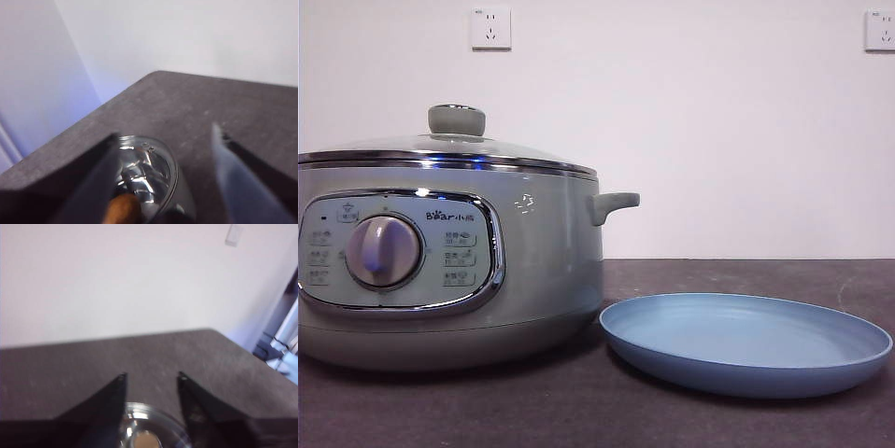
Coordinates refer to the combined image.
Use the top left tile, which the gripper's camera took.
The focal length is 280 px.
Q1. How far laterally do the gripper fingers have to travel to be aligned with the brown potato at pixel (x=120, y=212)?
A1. left: 7.8 centimetres

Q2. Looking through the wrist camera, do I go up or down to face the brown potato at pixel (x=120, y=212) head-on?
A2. down

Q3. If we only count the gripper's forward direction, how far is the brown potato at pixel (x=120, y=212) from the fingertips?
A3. 24.3 centimetres

